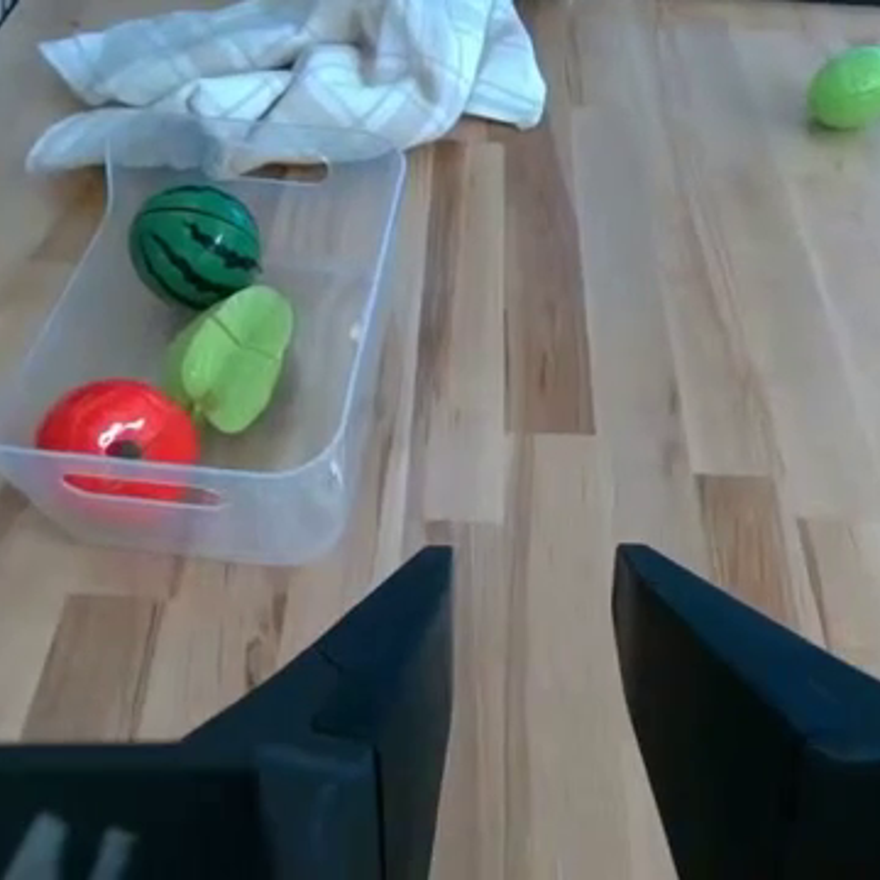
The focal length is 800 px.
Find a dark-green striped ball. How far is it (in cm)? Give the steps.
Position in the image: (191, 233)
Opposite edges: (137, 273), (251, 216)
Size in the image = √((251 − 137)² + (273 − 216)²) = 127 px
Real size ≈ 5.9 cm
Distance from the camera = focal length × real size / size in the image = 800 × 5.9 / 127 = 37.2 cm
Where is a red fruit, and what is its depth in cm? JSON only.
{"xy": [116, 416], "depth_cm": 30.0}
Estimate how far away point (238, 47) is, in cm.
47.7
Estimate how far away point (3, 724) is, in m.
0.285
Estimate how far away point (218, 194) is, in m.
0.378
